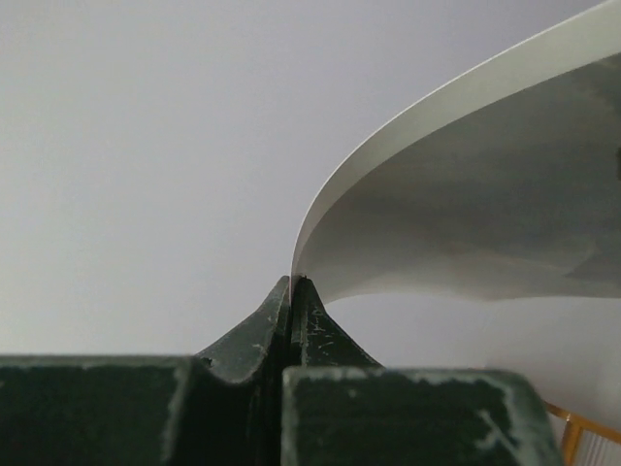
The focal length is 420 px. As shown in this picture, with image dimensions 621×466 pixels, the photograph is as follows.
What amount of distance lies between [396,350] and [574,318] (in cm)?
25.1

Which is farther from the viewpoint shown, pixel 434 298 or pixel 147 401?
pixel 434 298

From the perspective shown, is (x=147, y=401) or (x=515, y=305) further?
(x=515, y=305)

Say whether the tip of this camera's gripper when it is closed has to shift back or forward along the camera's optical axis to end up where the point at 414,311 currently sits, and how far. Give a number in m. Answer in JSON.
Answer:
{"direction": "forward", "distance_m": 0.428}

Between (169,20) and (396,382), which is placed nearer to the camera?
(396,382)

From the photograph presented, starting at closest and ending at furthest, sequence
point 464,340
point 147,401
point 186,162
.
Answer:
point 147,401 → point 464,340 → point 186,162

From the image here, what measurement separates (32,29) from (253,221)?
44.3 cm

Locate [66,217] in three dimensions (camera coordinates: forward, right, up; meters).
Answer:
(0.600, -0.350, 0.022)

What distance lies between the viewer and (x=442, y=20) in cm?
62.1

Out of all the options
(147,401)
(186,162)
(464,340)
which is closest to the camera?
(147,401)

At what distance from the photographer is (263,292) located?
1.933ft

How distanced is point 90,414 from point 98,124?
672 mm

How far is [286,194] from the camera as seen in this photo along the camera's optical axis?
1.985ft

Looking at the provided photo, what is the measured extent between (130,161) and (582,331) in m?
0.679

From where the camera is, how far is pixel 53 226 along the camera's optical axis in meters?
0.599

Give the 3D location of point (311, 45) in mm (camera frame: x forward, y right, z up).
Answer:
(620, 3, 278)

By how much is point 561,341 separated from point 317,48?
54.0 centimetres

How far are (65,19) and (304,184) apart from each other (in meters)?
0.438

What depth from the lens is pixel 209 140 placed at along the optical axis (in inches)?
24.06

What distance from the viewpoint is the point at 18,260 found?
0.595 meters

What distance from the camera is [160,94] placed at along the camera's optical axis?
2.019 feet

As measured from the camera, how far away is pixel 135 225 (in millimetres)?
598

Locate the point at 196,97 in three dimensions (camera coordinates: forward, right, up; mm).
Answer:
(615, -167, 198)

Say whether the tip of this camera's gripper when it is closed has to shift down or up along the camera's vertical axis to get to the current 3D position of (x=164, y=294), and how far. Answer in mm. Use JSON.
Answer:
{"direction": "down", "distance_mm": 69}

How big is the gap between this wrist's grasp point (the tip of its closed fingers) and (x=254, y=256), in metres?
0.455

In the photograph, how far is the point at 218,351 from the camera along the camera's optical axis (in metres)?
0.082

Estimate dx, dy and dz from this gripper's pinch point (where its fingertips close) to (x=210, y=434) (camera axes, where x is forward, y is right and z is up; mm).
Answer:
(-109, -5, -1)
